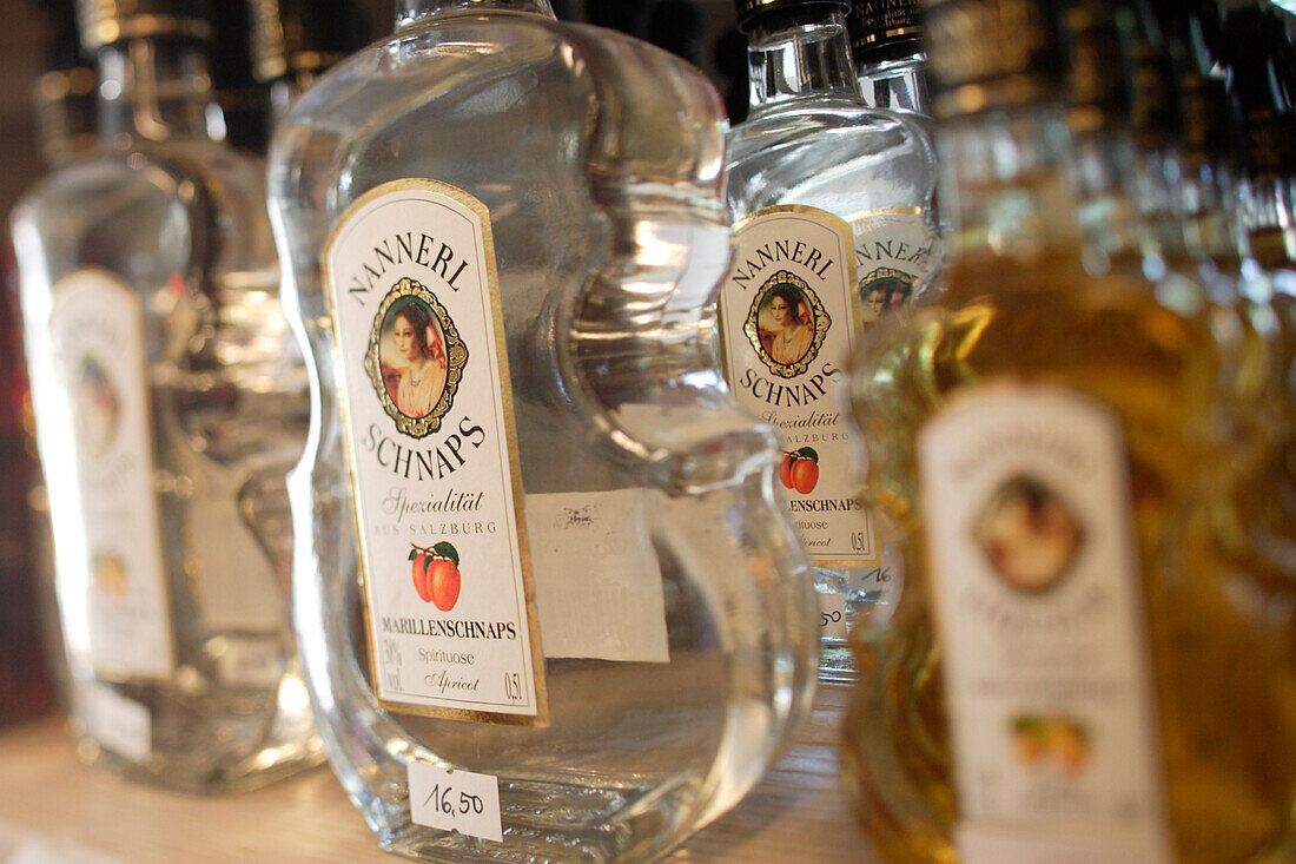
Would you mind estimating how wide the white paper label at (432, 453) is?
approx. 3.8 cm

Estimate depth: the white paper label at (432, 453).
approx. 42.4 cm

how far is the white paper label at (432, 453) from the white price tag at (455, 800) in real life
approx. 8.0 cm

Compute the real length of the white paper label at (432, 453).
approx. 12.6 cm

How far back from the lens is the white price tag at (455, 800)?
approx. 42.1 cm

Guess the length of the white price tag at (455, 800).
approx. 2.3 cm

